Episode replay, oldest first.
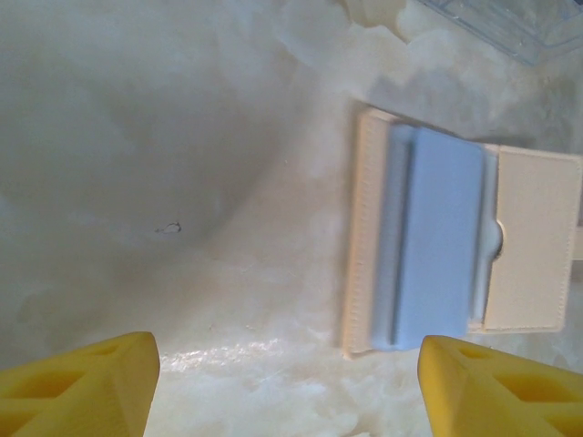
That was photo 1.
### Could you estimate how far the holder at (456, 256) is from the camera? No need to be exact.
18 centimeters

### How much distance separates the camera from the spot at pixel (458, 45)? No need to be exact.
18 centimeters

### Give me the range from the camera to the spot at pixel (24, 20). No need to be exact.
9 centimeters

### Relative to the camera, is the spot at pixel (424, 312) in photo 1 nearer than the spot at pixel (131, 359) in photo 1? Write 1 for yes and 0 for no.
0

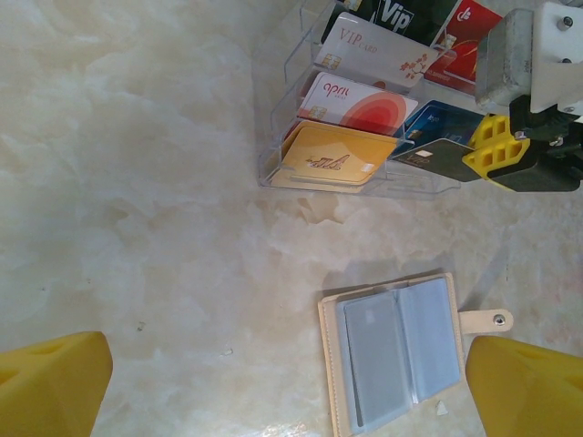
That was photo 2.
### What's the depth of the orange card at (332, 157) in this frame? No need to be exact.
25 centimeters

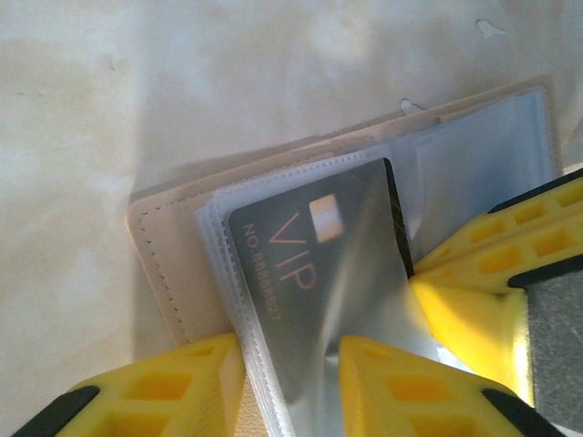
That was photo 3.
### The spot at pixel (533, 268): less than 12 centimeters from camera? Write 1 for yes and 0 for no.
1

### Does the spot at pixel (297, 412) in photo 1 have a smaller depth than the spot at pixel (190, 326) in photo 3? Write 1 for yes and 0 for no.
0

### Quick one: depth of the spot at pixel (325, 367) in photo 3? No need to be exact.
9 centimeters

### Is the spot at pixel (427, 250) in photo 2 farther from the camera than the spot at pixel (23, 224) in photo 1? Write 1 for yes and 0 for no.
1

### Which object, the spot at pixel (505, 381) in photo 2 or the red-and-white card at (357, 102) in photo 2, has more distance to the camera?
the red-and-white card at (357, 102) in photo 2

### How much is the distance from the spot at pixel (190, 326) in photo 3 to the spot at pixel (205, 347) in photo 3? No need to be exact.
1 centimeter

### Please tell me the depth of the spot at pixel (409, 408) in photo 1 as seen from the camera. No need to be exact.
18 centimeters

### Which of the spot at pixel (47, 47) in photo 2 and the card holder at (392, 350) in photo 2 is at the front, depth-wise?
the spot at pixel (47, 47) in photo 2

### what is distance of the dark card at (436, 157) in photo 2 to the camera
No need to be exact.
28 centimeters

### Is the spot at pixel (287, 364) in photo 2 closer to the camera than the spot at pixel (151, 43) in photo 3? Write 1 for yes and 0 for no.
0

